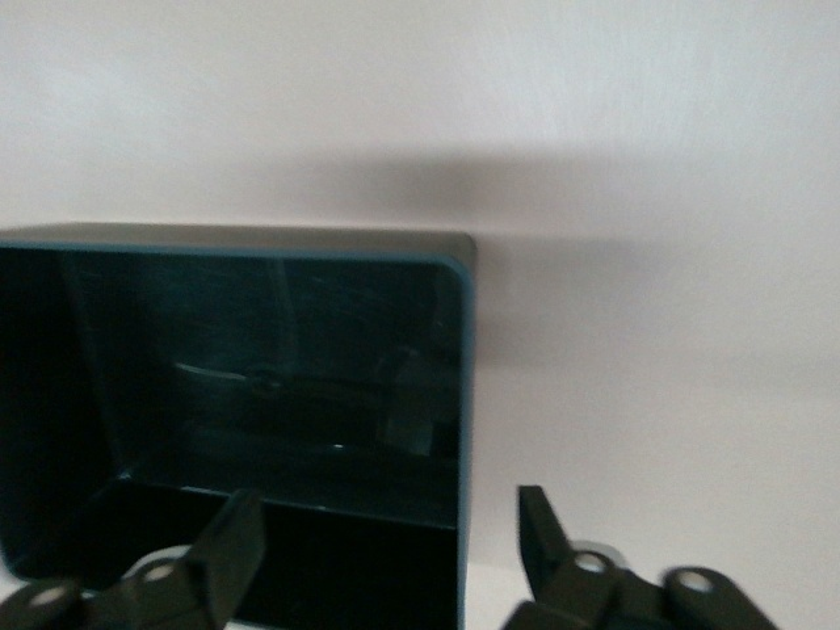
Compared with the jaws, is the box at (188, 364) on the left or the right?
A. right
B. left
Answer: B
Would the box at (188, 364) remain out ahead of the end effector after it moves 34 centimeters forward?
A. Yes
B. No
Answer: B
